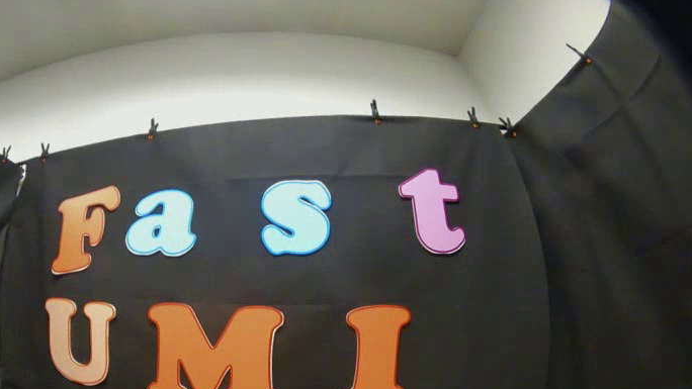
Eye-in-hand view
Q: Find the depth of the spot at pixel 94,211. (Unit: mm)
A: Roughly 902mm.
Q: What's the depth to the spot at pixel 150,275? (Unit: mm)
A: Roughly 784mm.
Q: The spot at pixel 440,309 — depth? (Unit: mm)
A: Roughly 775mm.
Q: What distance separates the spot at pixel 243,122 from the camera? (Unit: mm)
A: Roughly 1094mm.
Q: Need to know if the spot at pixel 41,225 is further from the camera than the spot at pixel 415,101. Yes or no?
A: No.
